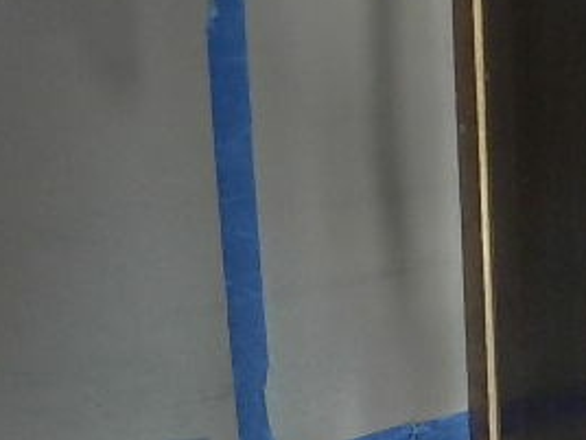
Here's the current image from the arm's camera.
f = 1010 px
Q1. From where the camera is, is the drawer at pixel (567,130) the more distant one compared to the spot at (473,397)?
A1. no

Q2. Quick one: depth of the spot at (219,314)?
A2. 0.269 metres

Q3. Estimate how far the drawer at pixel (567,130) lies from the spot at (248,265) in the physical scene.
A3. 0.091 metres

